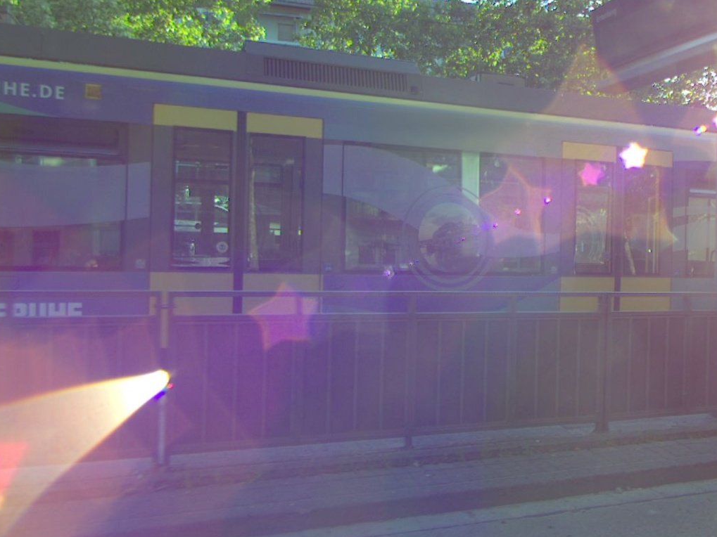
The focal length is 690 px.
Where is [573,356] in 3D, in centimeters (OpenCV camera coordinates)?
(147, 58, 461)

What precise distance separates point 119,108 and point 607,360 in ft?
15.0

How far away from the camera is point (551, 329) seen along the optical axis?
458 centimetres

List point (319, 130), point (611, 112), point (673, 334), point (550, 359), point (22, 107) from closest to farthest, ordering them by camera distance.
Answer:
point (550, 359) < point (673, 334) < point (22, 107) < point (319, 130) < point (611, 112)

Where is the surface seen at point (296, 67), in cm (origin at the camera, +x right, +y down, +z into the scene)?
(-59, -191, 689)

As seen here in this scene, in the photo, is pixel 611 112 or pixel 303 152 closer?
pixel 303 152

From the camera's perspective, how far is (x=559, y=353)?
463cm

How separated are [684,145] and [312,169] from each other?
4524mm

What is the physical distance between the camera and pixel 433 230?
278 inches

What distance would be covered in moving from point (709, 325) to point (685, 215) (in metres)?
3.49

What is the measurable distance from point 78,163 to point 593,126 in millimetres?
5265

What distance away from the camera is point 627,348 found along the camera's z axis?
15.5 ft

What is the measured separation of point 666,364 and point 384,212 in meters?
3.14

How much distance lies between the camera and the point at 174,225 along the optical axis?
6421 mm

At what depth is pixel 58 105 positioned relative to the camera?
20.2ft

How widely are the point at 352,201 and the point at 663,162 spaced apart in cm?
382

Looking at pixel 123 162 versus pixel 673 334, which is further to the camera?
pixel 123 162

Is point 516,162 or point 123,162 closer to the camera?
point 123,162

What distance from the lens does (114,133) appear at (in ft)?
20.7

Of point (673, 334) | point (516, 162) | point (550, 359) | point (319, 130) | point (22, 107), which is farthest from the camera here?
point (516, 162)

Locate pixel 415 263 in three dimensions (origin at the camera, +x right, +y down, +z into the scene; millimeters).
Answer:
(591, -48, 7011)

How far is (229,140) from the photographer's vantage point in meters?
8.72

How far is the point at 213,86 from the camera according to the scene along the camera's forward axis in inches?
256
